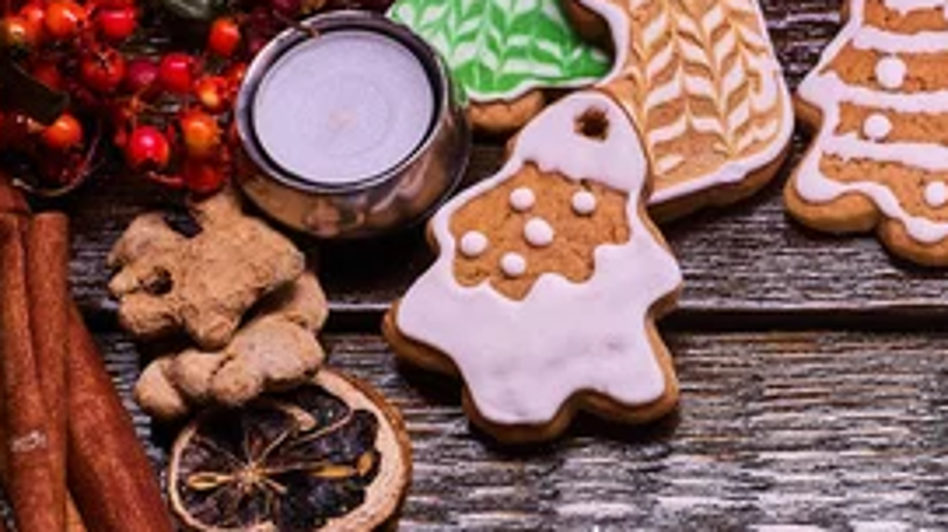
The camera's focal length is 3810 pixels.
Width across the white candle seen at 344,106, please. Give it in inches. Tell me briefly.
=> The real-world width of the white candle seen at 344,106 is close to 1.5 in.
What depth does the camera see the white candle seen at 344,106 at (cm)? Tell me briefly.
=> The camera is separated from the white candle seen at 344,106 by 79.8 cm.
